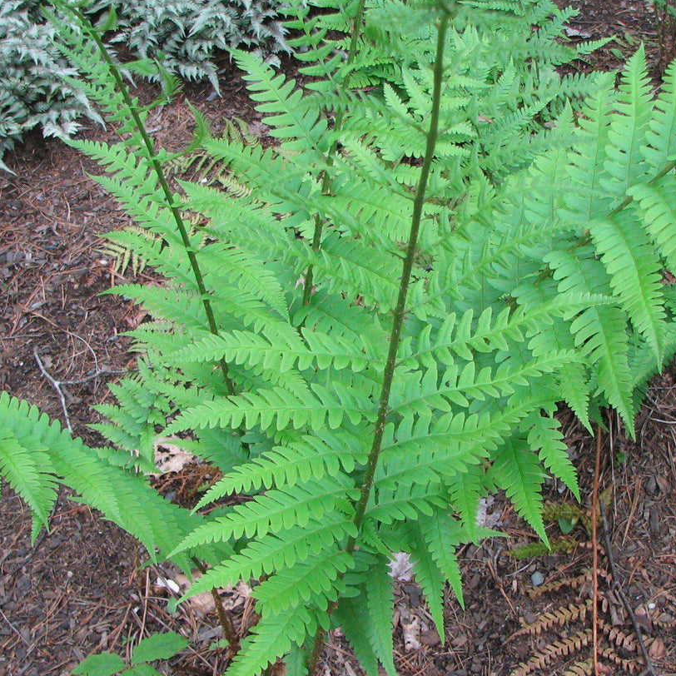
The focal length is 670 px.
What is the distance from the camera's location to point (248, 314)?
184cm

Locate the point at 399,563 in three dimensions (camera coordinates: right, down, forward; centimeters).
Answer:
(27, 98, 290)

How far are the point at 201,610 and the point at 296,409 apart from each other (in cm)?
170

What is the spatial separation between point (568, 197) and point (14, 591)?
2722 millimetres

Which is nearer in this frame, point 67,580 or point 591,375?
point 591,375

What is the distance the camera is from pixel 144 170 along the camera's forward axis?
1899mm

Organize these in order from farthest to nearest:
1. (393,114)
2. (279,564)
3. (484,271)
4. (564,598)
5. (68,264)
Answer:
1. (68,264)
2. (564,598)
3. (484,271)
4. (279,564)
5. (393,114)

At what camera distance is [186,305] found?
2.15m

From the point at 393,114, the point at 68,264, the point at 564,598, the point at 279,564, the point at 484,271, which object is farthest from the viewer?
the point at 68,264

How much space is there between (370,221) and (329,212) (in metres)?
0.55

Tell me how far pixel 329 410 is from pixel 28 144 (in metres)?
3.81

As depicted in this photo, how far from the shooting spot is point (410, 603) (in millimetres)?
2834

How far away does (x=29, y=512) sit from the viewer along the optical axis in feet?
10.3

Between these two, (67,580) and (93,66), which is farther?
(67,580)

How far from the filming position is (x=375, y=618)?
173cm

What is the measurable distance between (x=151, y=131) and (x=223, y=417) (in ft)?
11.1

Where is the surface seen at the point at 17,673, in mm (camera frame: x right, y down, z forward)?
(-1259, 1328, 2717)

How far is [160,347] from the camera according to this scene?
2.09 m

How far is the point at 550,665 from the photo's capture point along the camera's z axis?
99.6 inches

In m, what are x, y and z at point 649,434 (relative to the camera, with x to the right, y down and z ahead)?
(1.41, 0.44, 2.96)

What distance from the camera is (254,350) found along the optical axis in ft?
5.28

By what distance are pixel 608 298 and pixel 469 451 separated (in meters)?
0.48

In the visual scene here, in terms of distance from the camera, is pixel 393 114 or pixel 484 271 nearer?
pixel 393 114
